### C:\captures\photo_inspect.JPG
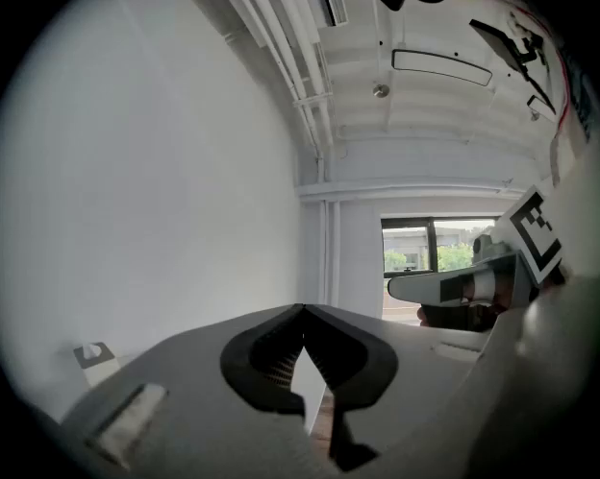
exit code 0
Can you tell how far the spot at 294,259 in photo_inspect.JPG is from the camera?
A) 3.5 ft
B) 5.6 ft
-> B) 5.6 ft
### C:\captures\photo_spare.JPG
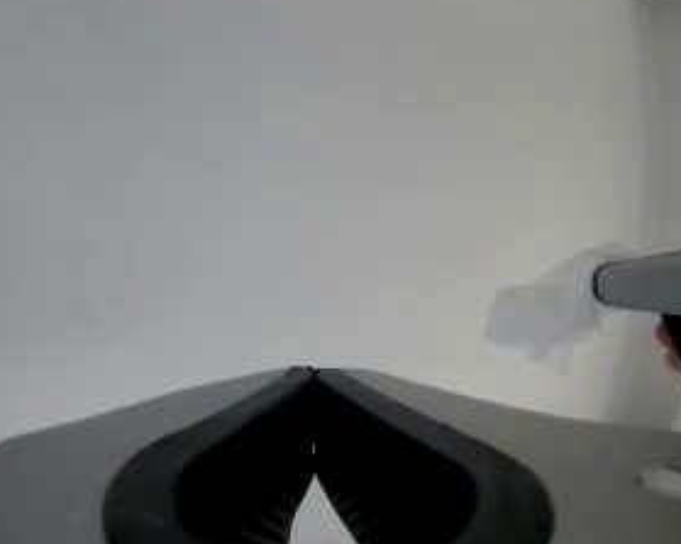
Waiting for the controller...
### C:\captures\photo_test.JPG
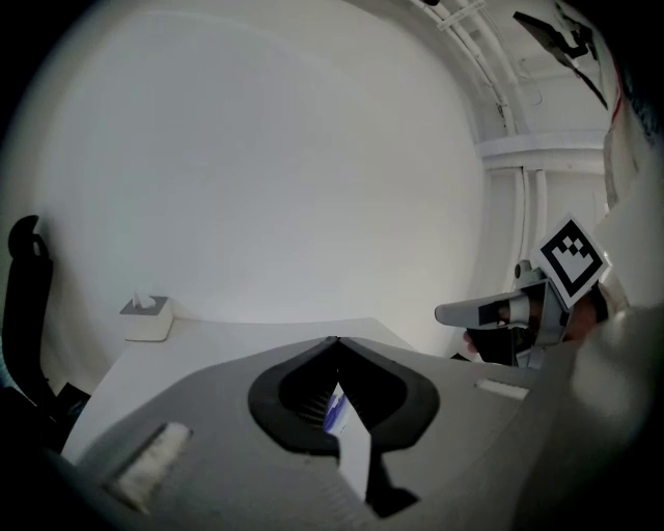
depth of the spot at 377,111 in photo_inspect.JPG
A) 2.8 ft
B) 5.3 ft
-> B) 5.3 ft
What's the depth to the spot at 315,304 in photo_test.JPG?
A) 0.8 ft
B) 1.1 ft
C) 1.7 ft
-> C) 1.7 ft
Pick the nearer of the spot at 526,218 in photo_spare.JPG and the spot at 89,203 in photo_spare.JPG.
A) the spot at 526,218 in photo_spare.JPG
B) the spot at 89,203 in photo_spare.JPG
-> B) the spot at 89,203 in photo_spare.JPG
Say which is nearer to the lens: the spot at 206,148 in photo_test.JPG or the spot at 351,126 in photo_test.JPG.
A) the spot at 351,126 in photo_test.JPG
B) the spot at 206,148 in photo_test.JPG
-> B) the spot at 206,148 in photo_test.JPG
